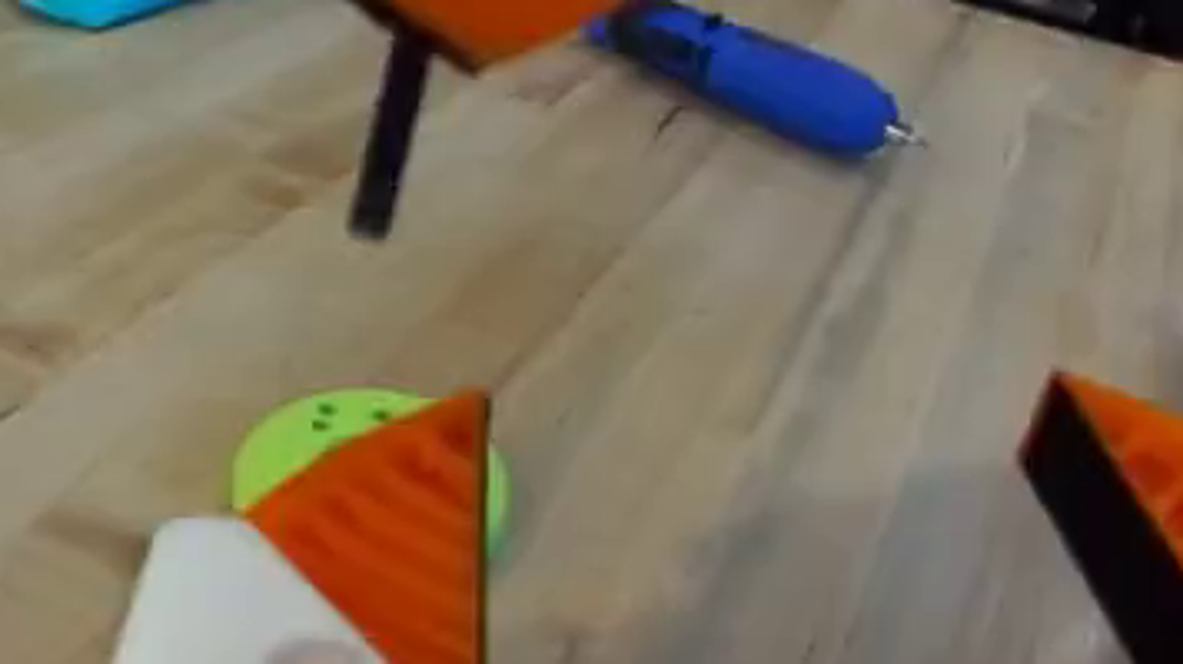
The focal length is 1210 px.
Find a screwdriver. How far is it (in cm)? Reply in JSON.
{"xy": [785, 87], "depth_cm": 64.4}
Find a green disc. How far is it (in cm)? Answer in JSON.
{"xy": [307, 426], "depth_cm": 40.0}
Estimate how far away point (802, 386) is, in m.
0.483
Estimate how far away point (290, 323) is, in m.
0.479
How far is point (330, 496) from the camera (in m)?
0.139
